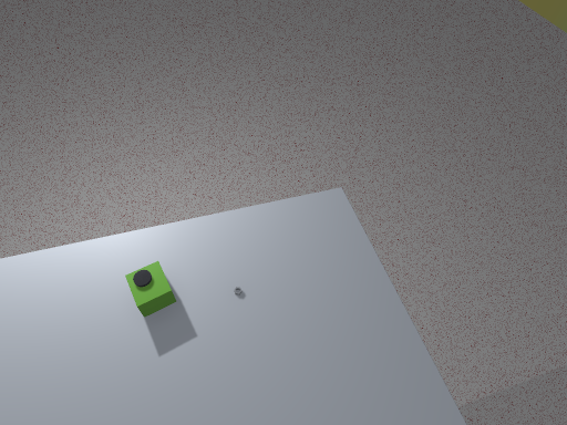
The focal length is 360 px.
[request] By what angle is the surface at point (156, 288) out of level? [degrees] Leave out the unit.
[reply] 0
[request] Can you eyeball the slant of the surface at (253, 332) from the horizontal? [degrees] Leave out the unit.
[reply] 0
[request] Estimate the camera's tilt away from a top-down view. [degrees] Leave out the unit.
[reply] 37
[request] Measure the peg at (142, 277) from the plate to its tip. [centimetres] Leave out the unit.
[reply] 1.0
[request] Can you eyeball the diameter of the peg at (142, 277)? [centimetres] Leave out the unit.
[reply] 4.5
